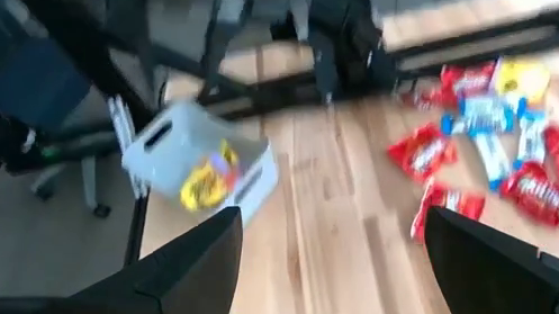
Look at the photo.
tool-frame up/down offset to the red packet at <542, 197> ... 13.8 cm down
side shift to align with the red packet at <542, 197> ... 27.1 cm to the right
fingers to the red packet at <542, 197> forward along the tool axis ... 29.0 cm
